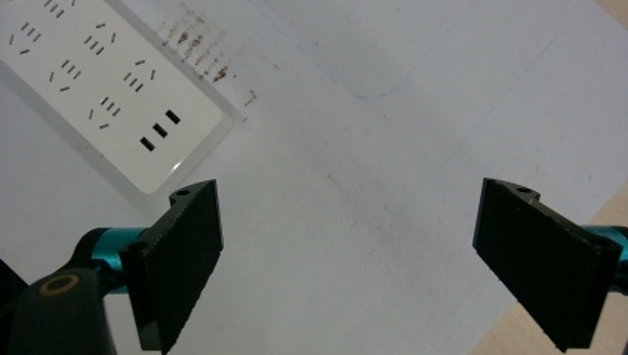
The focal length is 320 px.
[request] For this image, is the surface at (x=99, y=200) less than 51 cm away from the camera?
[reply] Yep
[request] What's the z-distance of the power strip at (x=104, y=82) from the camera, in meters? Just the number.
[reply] 0.241
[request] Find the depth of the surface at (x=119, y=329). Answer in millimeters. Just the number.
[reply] 263
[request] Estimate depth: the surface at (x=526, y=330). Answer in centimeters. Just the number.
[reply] 25.9
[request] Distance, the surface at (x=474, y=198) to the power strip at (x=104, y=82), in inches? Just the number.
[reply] 11.9
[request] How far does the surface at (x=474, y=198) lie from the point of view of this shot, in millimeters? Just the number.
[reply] 261
